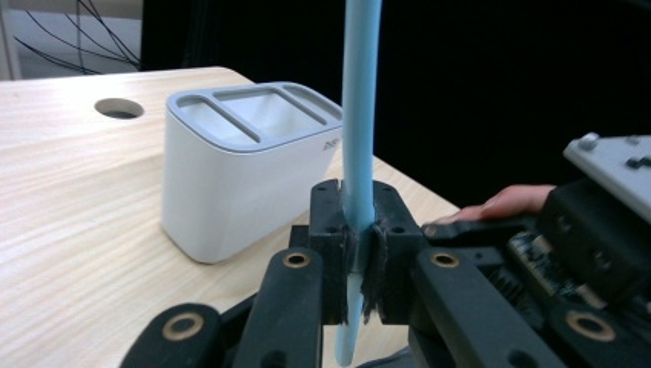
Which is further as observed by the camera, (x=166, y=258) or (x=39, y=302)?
(x=166, y=258)

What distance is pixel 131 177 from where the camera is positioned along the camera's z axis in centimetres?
30.7

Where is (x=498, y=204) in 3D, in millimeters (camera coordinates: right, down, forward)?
(91, 11, 176)

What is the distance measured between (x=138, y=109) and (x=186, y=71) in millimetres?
159

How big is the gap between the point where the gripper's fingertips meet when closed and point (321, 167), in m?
0.191

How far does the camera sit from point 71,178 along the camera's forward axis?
28.2 centimetres

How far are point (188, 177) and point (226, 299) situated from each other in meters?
0.094

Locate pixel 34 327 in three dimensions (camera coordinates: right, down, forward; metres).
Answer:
(-0.167, 0.082, 0.190)

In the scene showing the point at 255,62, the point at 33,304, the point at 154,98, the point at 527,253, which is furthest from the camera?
the point at 255,62

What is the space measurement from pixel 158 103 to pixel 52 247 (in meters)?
0.245

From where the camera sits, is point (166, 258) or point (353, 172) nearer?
point (353, 172)

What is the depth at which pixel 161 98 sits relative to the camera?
436 mm

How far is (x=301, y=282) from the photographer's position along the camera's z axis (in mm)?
65

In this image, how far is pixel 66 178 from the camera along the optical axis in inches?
11.02

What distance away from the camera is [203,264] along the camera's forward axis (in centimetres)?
26.0

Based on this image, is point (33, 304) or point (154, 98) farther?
point (154, 98)

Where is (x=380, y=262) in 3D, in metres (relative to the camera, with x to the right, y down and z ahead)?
(0.013, 0.019, 0.081)

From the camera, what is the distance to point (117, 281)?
0.226 m

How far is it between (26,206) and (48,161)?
57mm

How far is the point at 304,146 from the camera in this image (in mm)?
247

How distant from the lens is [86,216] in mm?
258

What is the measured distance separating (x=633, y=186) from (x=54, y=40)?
7.775 ft

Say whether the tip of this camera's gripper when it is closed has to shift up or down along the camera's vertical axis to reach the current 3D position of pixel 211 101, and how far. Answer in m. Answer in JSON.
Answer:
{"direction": "up", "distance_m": 0.066}

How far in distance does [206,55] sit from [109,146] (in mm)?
1097

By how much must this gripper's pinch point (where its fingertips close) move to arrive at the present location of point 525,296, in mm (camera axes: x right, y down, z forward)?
(83, 45, 40)

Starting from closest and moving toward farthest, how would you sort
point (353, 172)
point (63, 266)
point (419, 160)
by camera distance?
point (353, 172)
point (63, 266)
point (419, 160)

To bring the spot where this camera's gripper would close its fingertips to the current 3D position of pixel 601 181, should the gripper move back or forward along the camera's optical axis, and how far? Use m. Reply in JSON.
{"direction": "forward", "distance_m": 0.021}
